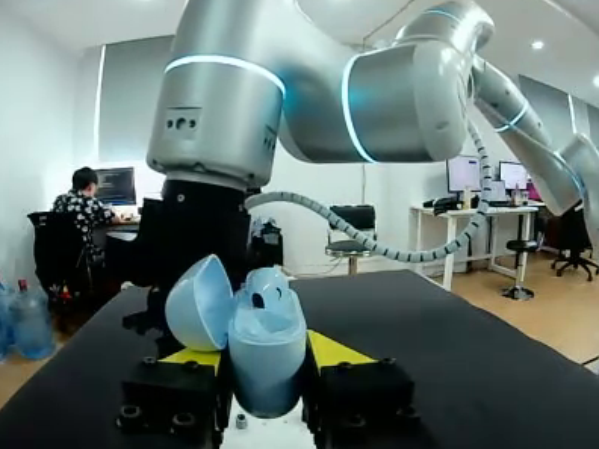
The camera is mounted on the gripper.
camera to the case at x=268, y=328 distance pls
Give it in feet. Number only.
0.3
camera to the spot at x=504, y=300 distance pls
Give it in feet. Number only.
6.9
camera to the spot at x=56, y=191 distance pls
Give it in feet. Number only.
7.2
